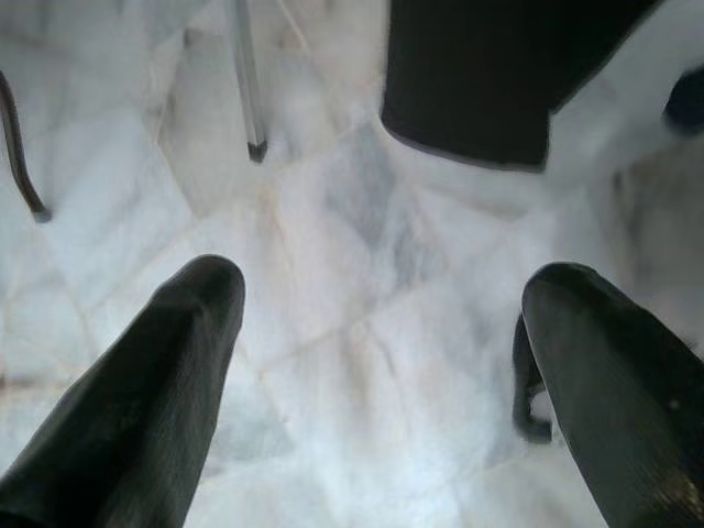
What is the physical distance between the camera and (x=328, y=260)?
0.65m

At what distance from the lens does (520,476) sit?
0.59m

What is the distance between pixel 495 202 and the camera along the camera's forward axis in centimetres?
60.0

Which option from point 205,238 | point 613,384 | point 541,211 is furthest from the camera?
point 205,238

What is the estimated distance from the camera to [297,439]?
0.66 m

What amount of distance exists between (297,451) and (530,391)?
1.133 ft

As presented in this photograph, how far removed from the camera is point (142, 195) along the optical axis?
728mm

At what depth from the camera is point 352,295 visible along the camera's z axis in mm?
643

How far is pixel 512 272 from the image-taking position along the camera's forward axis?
0.59 m

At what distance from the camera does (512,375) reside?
1.950ft

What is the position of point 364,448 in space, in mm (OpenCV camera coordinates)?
(19, 259, 636)

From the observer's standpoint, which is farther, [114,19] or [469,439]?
[114,19]

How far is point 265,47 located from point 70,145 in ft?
1.34

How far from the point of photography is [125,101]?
29.78 inches

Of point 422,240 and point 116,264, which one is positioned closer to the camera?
point 422,240

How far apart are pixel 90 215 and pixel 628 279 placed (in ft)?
2.75

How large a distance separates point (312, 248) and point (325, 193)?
0.272 feet

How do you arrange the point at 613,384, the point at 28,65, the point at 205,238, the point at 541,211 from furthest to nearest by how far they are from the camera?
the point at 28,65, the point at 205,238, the point at 541,211, the point at 613,384

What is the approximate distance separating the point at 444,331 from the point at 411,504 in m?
0.25

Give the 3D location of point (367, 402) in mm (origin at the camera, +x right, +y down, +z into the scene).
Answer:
(24, 192, 636)

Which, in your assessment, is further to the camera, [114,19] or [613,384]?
[114,19]

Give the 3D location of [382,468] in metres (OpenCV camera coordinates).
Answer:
(0.044, 0.286, 0.631)

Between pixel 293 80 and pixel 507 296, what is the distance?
0.44m
